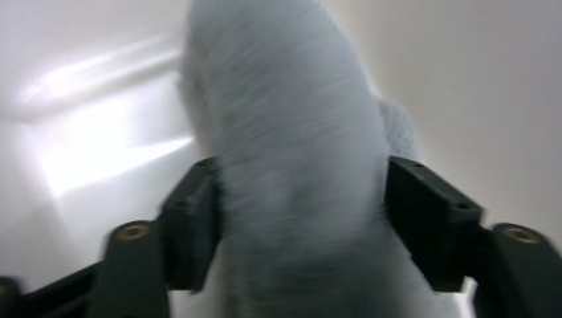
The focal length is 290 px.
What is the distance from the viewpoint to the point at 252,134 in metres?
0.09

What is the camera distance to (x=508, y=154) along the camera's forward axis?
0.20 metres

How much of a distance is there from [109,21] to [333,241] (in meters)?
0.14

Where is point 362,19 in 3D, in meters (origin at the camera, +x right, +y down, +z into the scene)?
(0.057, -0.095, 0.195)

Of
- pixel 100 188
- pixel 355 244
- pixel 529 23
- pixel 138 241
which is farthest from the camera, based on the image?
pixel 529 23

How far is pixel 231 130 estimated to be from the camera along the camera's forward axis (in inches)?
3.76

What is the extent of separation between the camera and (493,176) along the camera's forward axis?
0.623 feet

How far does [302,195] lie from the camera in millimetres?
90

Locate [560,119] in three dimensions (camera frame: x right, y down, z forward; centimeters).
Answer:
(20.8, -2.9, 21.2)

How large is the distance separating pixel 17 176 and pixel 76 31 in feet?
0.24

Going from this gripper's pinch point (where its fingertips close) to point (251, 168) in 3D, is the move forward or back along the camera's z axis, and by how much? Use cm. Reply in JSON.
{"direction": "back", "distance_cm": 2.1}

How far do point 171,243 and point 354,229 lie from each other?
5.4cm

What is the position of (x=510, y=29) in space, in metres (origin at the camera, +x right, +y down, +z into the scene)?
(0.180, -0.100, 0.221)

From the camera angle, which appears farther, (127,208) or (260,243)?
(127,208)

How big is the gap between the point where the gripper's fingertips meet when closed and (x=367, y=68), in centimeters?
11.0

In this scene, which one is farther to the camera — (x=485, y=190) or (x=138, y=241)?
(x=485, y=190)

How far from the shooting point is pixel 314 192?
90 millimetres

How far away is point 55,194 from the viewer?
0.14 m

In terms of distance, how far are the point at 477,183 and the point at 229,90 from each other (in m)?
0.17

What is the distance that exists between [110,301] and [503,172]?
0.755ft

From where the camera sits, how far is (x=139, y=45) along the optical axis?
0.501 feet

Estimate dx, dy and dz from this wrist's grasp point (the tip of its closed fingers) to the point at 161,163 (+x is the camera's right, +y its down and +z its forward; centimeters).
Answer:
(-7.2, -0.4, 3.5)

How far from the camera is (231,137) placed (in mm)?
95

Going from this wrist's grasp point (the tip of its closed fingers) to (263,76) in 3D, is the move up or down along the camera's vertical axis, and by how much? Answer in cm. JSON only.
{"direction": "up", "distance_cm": 3.4}

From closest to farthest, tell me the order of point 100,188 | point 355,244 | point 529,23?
point 355,244 < point 100,188 < point 529,23

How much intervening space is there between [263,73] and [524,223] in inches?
7.99

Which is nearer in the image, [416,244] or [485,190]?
[416,244]
